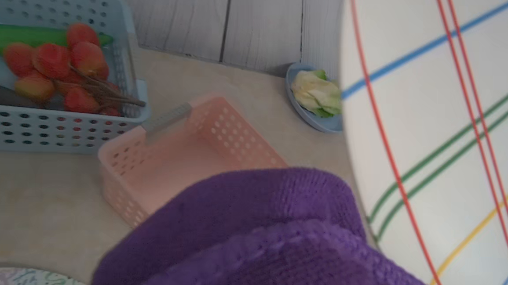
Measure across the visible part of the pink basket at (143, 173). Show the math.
Physical size ~ 21.5 cm
Edge pixels: (103, 187), (253, 127)
Size in the image = sqrt((253 - 103)**2 + (187 - 127)**2) = 162 px
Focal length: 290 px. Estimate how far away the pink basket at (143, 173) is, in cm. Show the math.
Distance = focal length * physical size / size in the image = 290 * 21.5 / 162 = 38.5 cm
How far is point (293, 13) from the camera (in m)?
0.68
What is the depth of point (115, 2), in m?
0.42
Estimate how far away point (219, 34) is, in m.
0.61
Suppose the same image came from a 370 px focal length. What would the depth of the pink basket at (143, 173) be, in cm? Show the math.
Distance = focal length * physical size / size in the image = 370 * 21.5 / 162 = 49.1 cm
